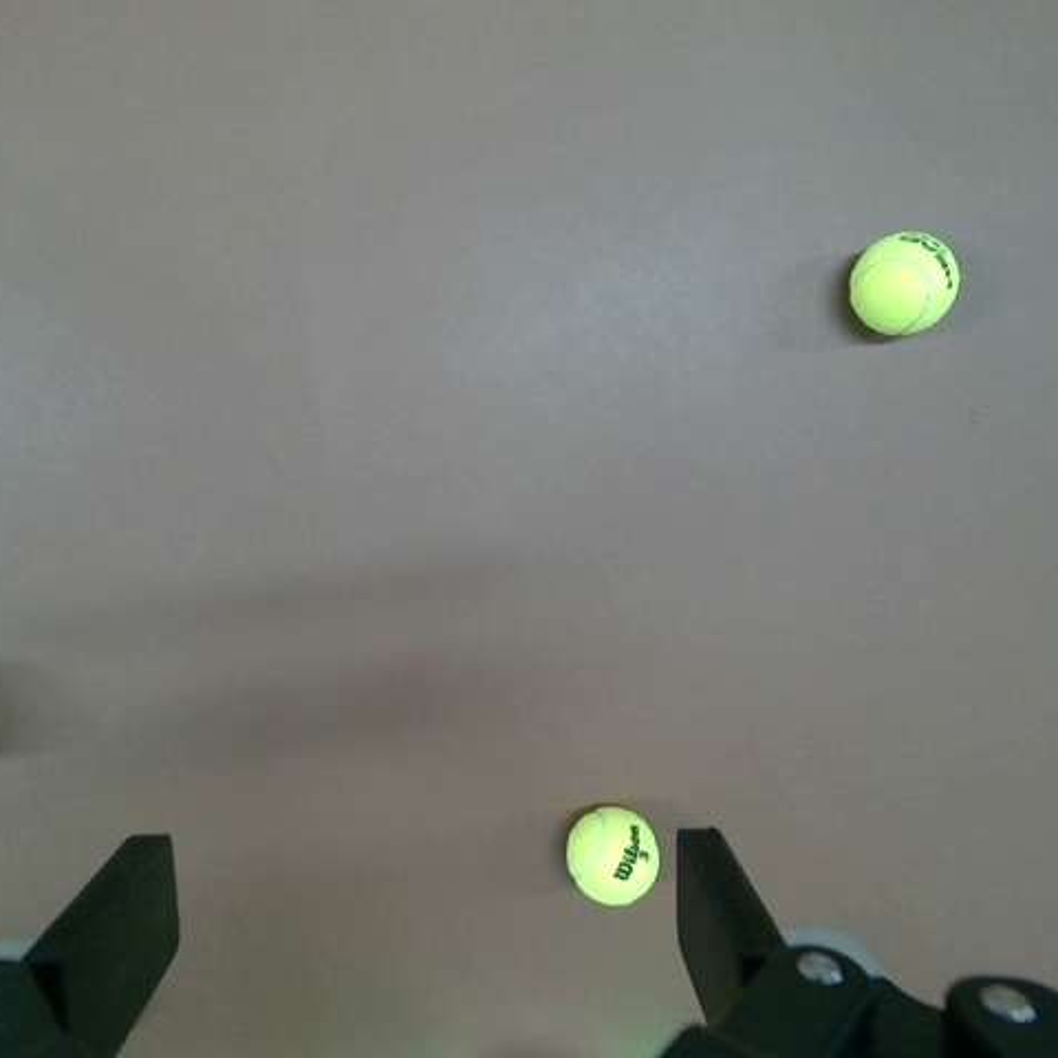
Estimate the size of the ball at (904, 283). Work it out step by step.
Real size ≈ 6.5 cm
Endpoints: (904, 232), (904, 333)
Apparent size = 333 − 232 = 101 px
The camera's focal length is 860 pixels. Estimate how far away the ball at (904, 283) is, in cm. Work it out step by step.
Distance from the camera = focal length × real size / apparent size = 860 × 6.5 / 101 = 55.3 cm
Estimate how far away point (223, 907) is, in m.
0.690
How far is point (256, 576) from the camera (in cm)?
64.8
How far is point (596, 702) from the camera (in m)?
0.652
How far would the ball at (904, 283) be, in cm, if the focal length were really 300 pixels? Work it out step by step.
Distance from the camera = focal length × real size / apparent size = 300 × 6.5 / 101 = 19.3 cm
